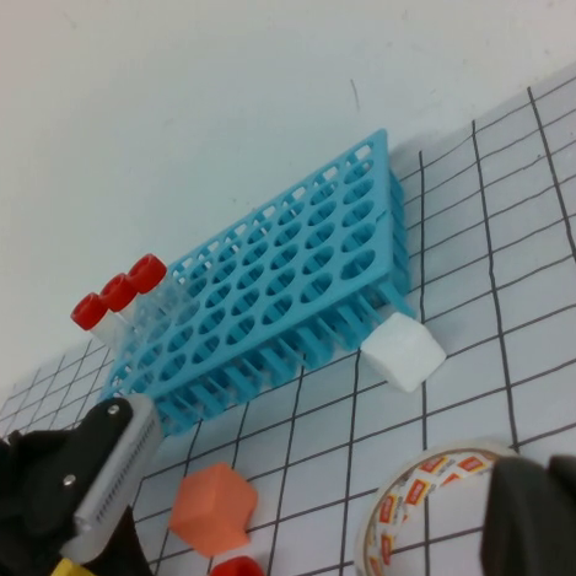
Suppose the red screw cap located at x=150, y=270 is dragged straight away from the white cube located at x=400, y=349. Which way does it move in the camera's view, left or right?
Left
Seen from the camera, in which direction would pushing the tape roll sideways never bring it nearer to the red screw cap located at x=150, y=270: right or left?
Right
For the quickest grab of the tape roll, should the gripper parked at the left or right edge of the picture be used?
Right
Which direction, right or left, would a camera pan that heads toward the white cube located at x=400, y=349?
Right
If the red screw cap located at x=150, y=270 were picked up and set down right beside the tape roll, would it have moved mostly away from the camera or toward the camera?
Toward the camera
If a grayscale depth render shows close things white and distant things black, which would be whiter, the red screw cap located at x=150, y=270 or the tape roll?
The tape roll
